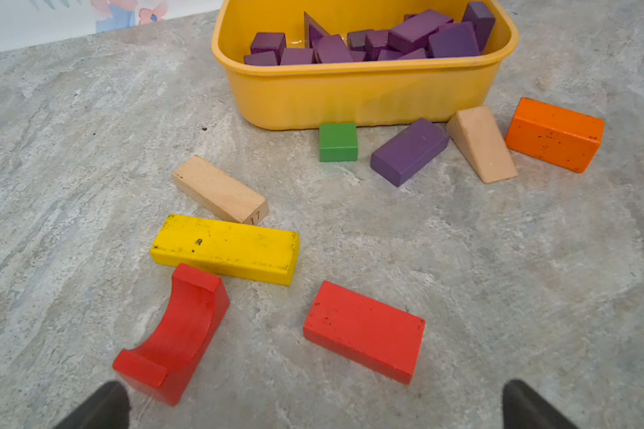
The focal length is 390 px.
If only the left half of the picture were blacked out, would the orange block located at column 556, row 134 be mostly blacked out too?
Options: yes | no
no

From the camera's view, a person staring at the orange block located at column 556, row 134 hears 'look at the green cube located at column 338, row 134'. Which way do they turn, left or right?
Options: left | right
left

A robot must accept the correct claim about distance to the camera. Which does it accept: the green cube located at column 338, row 134 is nearer or the red block located at column 361, row 329 is nearer?
Options: the red block is nearer | the green cube is nearer
the red block is nearer

If y counts upward from the bottom of the image, does min(y of the orange block located at column 556, row 134, y of the red block located at column 361, row 329) equal the y of the orange block located at column 556, row 134?
Options: yes | no
no

